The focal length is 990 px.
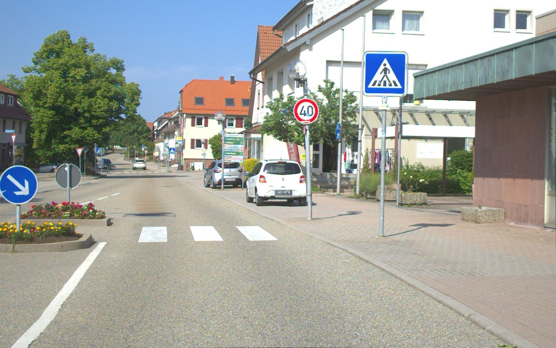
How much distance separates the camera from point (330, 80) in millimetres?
46859

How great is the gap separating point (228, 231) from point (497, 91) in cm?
664

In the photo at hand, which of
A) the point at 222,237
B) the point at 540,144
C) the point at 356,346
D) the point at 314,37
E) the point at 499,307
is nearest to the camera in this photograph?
the point at 356,346

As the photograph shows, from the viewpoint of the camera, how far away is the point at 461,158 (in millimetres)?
44881

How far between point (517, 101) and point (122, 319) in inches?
576

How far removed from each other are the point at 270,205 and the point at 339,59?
17013 millimetres

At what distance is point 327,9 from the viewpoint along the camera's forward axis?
48201mm

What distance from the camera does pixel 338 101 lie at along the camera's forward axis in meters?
41.9

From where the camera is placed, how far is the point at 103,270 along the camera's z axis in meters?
13.1

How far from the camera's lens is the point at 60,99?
260 feet

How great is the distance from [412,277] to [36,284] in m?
4.56

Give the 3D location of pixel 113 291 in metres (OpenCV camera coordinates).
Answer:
(-1.83, 1.36, 11.20)

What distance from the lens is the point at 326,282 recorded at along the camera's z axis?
473 inches

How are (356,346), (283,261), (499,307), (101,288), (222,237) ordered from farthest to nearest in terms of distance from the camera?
1. (222,237)
2. (283,261)
3. (101,288)
4. (499,307)
5. (356,346)

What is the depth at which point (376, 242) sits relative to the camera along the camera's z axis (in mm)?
17558

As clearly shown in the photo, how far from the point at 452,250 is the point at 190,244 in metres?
4.57

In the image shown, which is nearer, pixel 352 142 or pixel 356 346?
pixel 356 346

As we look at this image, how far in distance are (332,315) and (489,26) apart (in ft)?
133

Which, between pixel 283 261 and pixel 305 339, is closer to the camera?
pixel 305 339

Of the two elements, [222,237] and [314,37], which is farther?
[314,37]

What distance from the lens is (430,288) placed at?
11351 millimetres

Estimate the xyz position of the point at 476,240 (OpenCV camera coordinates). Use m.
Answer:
(3.56, 1.24, 17.63)

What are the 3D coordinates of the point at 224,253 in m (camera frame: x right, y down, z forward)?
(-0.82, 1.30, 15.64)
